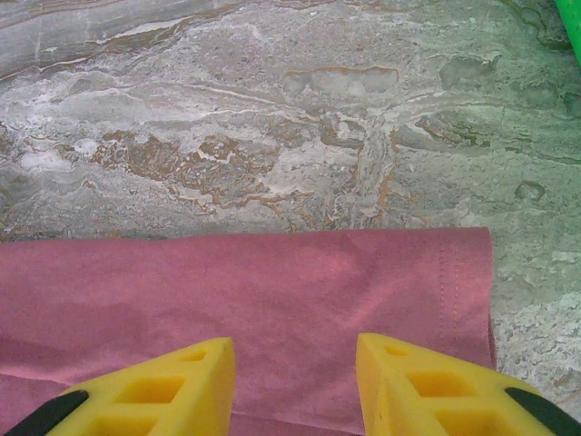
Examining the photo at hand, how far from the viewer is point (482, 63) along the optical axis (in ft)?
0.67

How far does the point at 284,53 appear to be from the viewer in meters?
0.23

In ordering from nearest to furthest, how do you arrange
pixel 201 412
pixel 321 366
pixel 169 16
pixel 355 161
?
pixel 201 412
pixel 321 366
pixel 355 161
pixel 169 16

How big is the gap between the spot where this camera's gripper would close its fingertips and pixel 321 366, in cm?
9.7

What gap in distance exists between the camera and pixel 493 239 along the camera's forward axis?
18.3 cm

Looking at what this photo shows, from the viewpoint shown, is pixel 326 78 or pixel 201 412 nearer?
pixel 201 412

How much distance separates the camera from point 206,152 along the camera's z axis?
0.715 feet

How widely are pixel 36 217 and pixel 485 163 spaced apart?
0.28 meters

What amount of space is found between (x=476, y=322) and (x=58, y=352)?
0.733ft

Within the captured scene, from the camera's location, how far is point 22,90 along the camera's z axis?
25.0 centimetres

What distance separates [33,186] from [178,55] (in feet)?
0.42

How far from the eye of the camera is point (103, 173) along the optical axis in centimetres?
22.5

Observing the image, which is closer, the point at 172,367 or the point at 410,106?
the point at 172,367

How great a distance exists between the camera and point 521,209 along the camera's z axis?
18.4 centimetres

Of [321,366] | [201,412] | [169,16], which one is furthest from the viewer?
[169,16]

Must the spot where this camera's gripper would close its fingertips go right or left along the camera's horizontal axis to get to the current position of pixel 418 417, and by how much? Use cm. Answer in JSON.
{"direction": "right", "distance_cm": 1.9}

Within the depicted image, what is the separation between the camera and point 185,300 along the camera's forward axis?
19.8 centimetres

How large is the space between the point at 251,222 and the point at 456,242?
0.352 feet

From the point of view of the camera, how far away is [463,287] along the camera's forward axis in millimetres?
161

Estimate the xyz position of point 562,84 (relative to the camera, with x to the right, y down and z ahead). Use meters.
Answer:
(0.150, -0.074, 0.195)

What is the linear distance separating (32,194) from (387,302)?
0.23 meters

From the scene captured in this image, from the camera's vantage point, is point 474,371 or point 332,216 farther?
point 332,216

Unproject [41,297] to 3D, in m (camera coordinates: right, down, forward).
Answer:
(-0.150, 0.047, 0.209)

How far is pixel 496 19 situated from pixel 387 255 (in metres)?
0.16

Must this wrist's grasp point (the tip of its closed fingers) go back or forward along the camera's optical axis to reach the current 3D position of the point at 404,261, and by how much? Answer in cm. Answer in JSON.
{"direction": "forward", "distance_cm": 7.6}

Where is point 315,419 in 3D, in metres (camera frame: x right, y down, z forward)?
(0.012, 0.100, 0.175)

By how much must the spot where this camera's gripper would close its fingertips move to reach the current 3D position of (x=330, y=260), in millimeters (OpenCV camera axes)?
(19, -14, 90)
